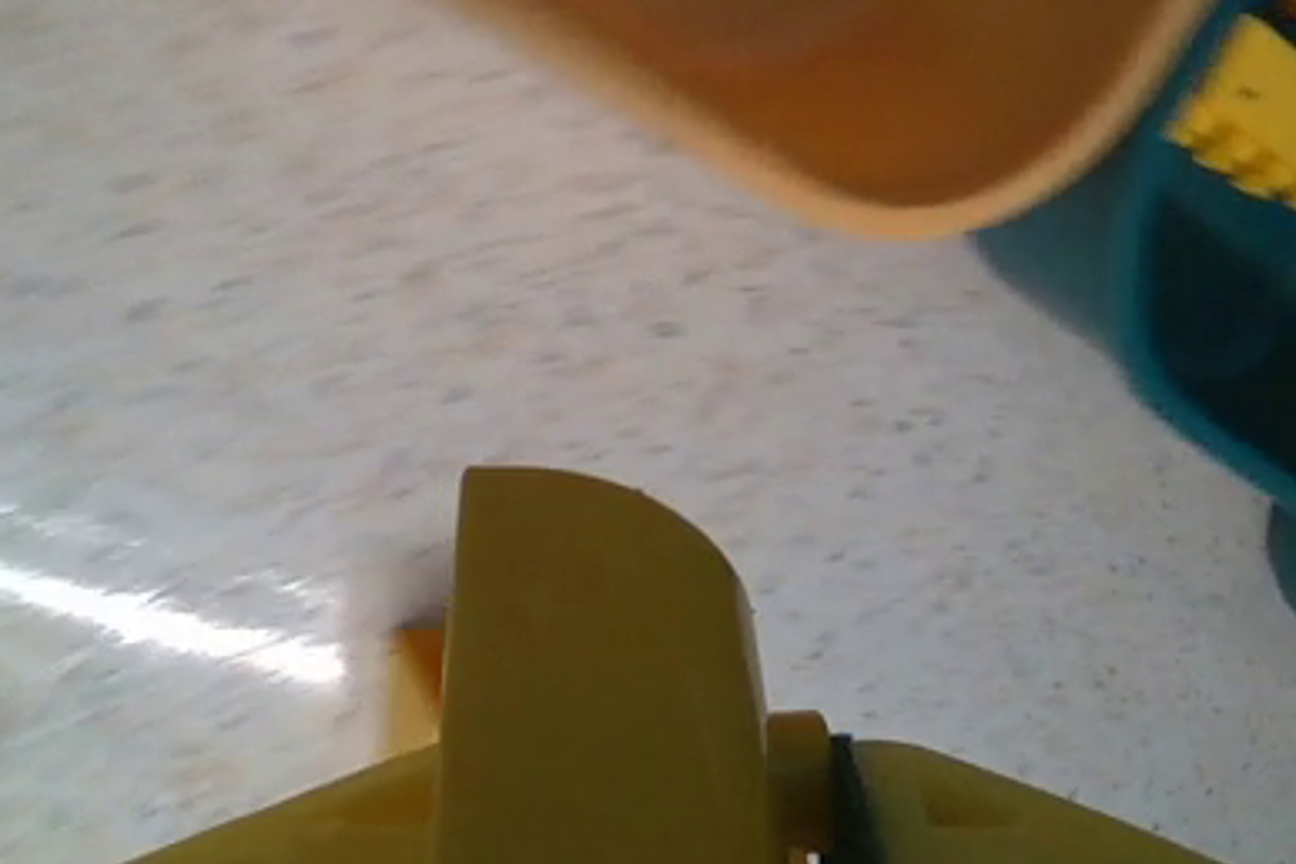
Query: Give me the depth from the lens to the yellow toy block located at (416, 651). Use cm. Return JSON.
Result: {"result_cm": 25.3}
